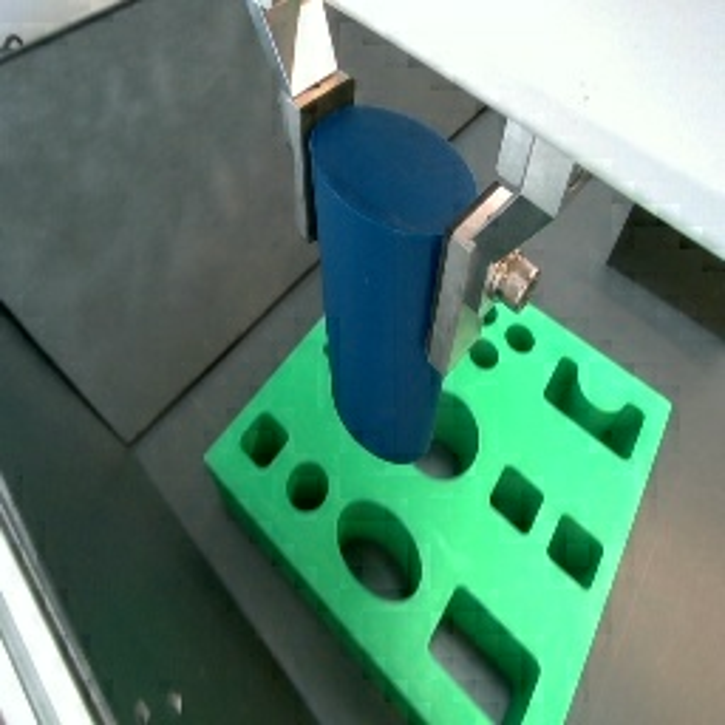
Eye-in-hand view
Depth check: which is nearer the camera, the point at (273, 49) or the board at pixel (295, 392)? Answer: The point at (273, 49)
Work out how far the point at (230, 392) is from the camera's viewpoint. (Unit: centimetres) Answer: ~37.1 cm
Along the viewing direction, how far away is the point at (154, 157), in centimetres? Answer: ~35.0 cm
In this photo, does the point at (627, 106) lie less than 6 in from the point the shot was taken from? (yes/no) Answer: Yes
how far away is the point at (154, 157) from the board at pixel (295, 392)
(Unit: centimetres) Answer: ~18.5 cm
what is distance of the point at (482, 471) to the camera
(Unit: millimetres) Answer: ~285 mm
